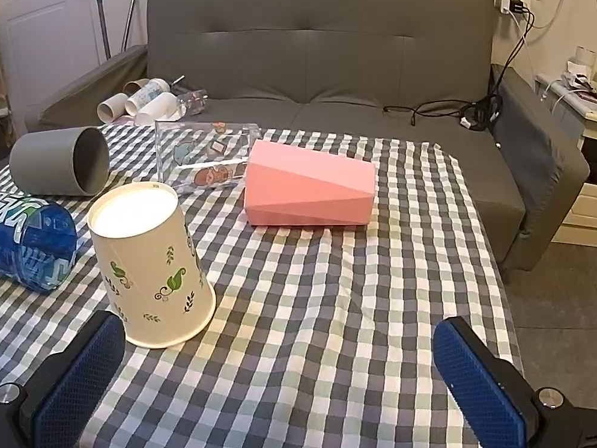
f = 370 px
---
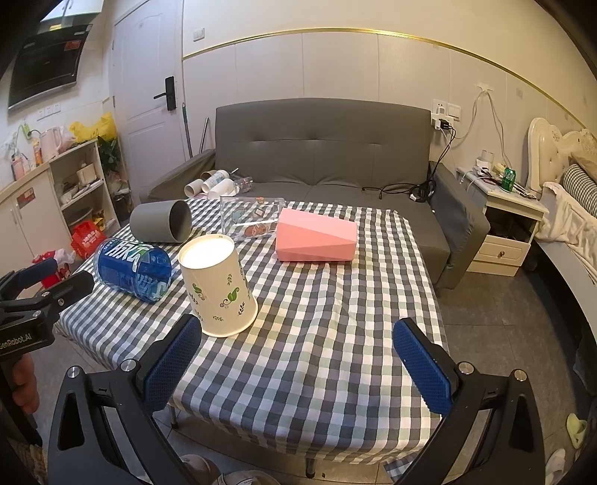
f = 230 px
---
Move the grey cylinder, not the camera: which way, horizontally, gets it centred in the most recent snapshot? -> right
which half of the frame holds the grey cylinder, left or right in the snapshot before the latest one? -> left
